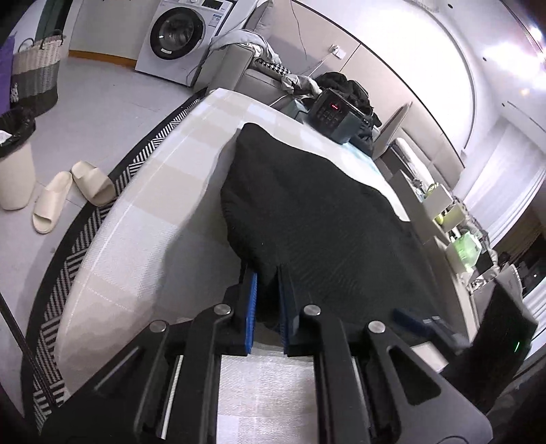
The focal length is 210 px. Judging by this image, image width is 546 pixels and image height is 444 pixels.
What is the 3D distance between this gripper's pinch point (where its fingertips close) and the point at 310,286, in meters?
0.11

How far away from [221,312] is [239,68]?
5.593ft

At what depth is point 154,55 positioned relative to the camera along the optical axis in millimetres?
1364

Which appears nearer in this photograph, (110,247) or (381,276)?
(110,247)

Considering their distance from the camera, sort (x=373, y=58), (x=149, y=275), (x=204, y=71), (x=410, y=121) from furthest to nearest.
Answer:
1. (x=410, y=121)
2. (x=373, y=58)
3. (x=204, y=71)
4. (x=149, y=275)

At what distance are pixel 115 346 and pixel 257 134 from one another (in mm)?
375

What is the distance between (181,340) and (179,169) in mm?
230

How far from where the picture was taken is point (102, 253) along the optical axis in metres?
0.14

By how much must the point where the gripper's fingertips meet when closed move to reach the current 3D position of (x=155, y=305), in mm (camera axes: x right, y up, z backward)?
(-92, -38, -14)

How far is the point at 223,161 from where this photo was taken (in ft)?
1.01

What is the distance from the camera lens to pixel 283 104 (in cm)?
154.7

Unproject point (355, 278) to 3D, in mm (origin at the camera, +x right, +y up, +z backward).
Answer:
(120, -84, -264)

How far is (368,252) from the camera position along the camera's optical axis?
1.035ft

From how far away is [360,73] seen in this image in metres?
2.00

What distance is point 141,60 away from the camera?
1.38 m

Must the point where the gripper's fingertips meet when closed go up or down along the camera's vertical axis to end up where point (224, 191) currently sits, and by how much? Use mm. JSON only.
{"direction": "up", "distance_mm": 65}

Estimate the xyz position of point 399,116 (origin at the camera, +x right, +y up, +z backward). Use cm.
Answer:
(185.1, 140.8, -229.8)

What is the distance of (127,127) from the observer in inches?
38.90

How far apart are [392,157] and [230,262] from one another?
110.35 inches

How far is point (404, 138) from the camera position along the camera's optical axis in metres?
2.43

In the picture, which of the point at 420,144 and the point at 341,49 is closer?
the point at 341,49

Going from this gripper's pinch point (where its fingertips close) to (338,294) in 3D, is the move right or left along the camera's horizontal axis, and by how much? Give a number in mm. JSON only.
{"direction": "right", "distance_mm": 86}

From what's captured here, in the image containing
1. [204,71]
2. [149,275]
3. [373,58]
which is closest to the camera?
[149,275]

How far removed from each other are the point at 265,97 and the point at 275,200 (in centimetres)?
155.4

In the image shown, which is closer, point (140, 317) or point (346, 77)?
point (140, 317)

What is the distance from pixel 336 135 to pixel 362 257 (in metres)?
0.85

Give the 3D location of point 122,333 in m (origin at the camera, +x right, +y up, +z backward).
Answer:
(-0.111, -0.089, -0.114)
